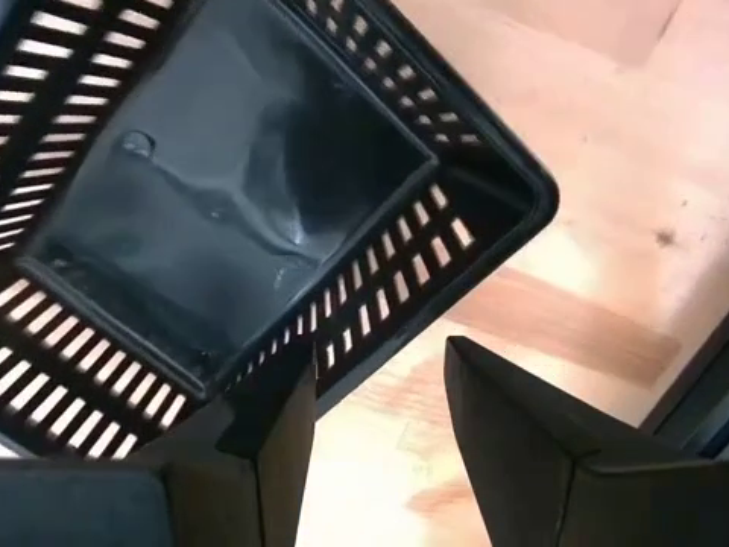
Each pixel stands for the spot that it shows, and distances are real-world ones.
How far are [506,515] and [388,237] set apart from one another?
10.2cm

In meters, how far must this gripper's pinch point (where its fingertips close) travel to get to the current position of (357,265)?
0.07

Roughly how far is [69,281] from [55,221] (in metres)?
0.02

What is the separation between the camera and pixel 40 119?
0.13 metres

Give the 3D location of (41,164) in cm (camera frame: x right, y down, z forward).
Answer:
(-10.1, -3.4, 14.8)

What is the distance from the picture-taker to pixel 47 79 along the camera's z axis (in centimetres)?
12.3

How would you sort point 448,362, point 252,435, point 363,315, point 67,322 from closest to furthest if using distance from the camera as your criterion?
point 252,435 < point 448,362 < point 363,315 < point 67,322

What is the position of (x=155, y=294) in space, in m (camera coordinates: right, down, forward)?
(-0.081, 0.008, 0.186)

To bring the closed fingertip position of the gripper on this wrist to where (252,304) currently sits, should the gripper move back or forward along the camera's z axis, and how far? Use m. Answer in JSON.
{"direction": "forward", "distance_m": 0.077}

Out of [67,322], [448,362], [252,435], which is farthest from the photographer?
[67,322]

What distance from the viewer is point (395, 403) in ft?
0.68

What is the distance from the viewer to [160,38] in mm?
149

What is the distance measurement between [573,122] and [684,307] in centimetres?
8.5

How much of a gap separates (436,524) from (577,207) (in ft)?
0.52

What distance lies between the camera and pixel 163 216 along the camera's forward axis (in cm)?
17.4

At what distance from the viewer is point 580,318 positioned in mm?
194

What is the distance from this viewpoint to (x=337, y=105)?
0.527ft

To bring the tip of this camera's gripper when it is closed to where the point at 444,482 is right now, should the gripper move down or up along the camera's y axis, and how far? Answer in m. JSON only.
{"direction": "down", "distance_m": 0.074}

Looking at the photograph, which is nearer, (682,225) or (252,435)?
(252,435)

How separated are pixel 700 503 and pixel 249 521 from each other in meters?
0.04

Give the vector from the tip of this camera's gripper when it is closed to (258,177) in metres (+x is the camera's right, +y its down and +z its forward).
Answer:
(-0.041, -0.053, 0.059)

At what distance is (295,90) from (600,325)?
144mm

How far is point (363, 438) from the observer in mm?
214

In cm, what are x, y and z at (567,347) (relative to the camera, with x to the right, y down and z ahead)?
(8.0, 2.9, 19.9)

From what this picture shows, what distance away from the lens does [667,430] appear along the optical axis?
20.1 centimetres

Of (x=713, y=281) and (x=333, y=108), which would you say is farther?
(x=713, y=281)

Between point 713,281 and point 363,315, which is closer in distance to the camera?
point 363,315
